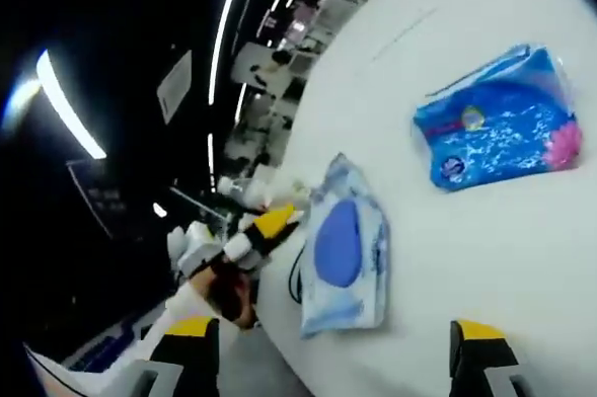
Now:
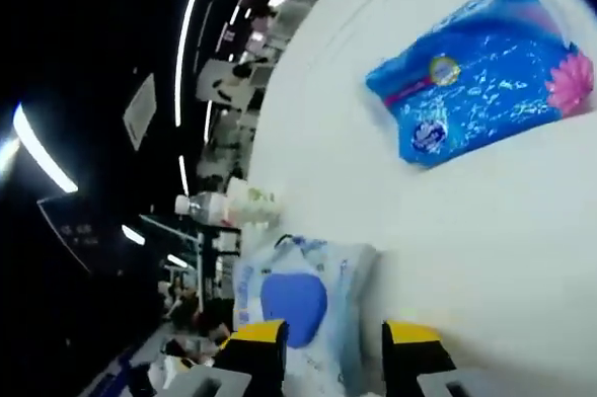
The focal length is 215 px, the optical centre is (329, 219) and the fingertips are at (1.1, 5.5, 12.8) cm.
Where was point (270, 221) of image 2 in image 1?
[305, 211]
